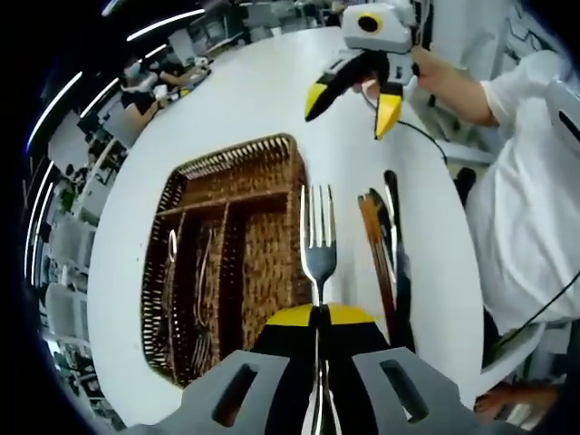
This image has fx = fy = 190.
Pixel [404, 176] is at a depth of 0.219 m.
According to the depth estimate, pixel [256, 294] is 0.189 m from the camera.
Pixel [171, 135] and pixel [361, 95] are 0.543 m apart.
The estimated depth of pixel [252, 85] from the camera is 0.426 m.
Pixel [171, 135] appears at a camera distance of 0.431 m.
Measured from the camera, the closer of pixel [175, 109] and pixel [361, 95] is pixel [361, 95].
